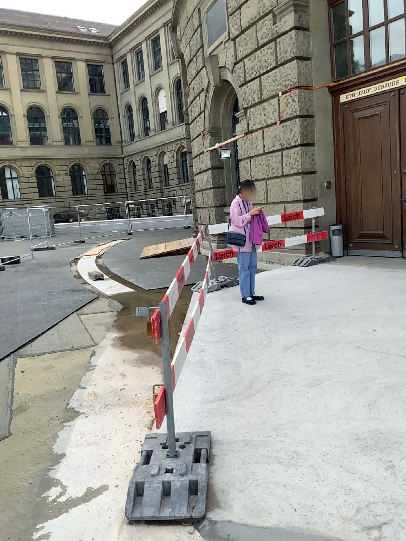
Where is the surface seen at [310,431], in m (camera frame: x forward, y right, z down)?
(2.84, 0.68, 1.03)

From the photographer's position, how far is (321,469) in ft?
8.09

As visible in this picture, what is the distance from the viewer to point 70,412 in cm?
350

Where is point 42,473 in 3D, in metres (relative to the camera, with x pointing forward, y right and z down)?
(2.72, -0.97, 1.23)

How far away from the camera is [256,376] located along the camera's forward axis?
3.72m

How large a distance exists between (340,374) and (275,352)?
2.36ft

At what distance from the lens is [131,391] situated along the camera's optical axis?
12.7 feet

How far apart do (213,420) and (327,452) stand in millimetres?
801

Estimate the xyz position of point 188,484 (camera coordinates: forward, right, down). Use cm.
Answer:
(229, -8, 109)

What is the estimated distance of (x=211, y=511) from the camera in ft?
7.28

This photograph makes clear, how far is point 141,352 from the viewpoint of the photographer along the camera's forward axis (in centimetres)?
488

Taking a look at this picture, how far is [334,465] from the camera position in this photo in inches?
98.2

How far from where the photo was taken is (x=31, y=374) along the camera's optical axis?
4.64 metres

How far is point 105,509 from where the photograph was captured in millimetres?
2318

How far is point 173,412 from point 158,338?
90cm
